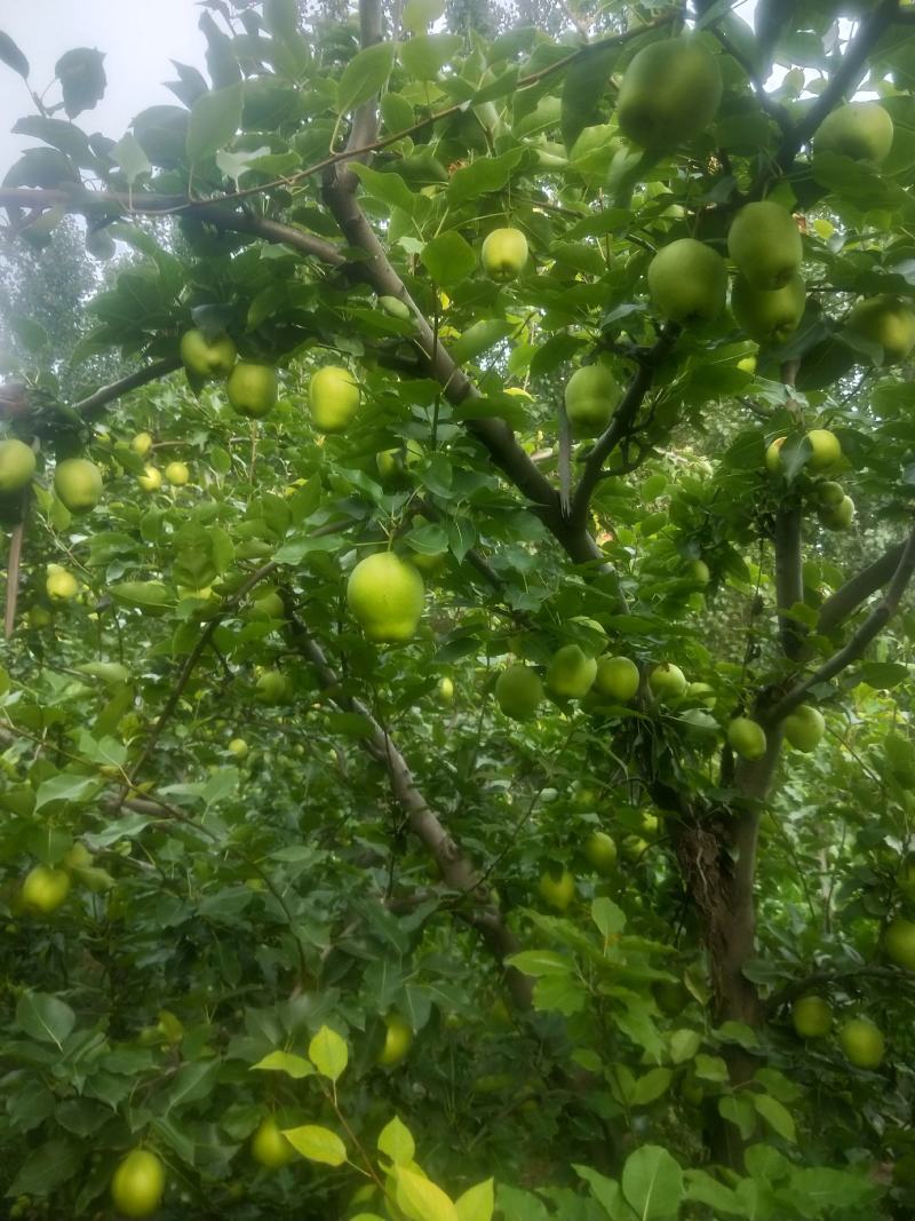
**I'm wondering whether the pear fruit at (x=669, y=93) is less wide than 4 centimeters. (yes/no)**
no

**Planning a pinch grasp: is the thick tree branch at (x=424, y=822) narrower than the 9 centimeters finger gap? (yes/no)**
yes

**To pick up the small green fruit at (x=386, y=597), how wide is it across? Reply in plain English.**
From the image, the width of the small green fruit at (x=386, y=597) is estimated at 6.8 centimeters.

**depth of the thick tree branch at (x=424, y=822)
Reply in plain English.**
The camera is separated from the thick tree branch at (x=424, y=822) by 144.4 centimeters.

**How much distance separates the camera from the small green fruit at (x=386, y=597)? Reply in plain English.**
The depth of the small green fruit at (x=386, y=597) is 93.1 centimeters.

